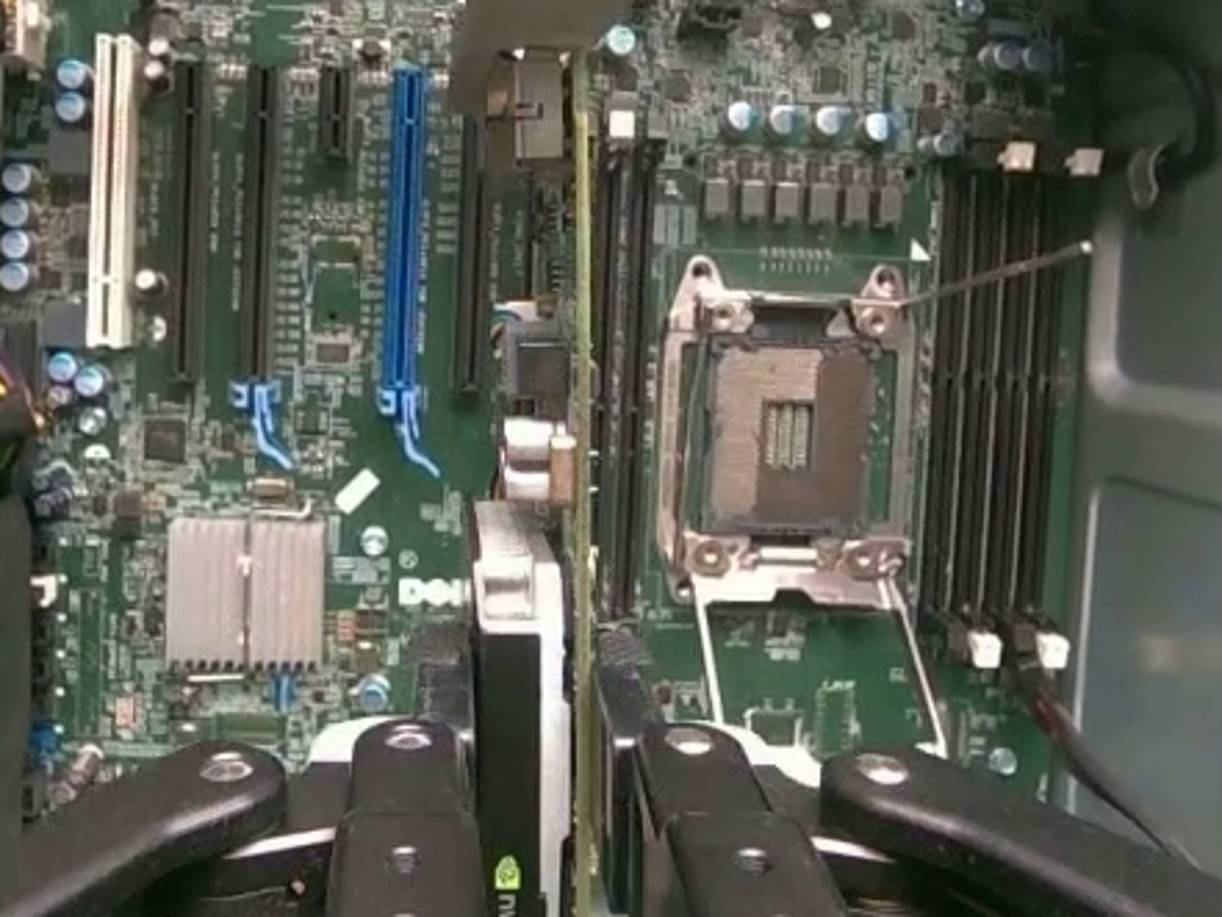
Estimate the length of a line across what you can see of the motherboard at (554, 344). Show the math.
Actual span ≈ 30.9 cm
Edges: (44, 353), (1080, 336)
Apparent span = √((1080 - 44)² + (353 - 336)²) = 1036 px
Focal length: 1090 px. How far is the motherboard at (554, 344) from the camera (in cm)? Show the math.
Distance = focal length · actual span / apparent span = 1090 · 30.9 / 1036 = 32.5 cm
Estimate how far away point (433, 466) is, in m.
0.31
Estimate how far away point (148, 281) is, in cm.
30.4
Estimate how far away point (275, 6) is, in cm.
31.4
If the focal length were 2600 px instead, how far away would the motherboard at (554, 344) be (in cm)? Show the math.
Distance = focal length · actual span / apparent span = 2600 · 30.9 / 1036 = 77.5 cm
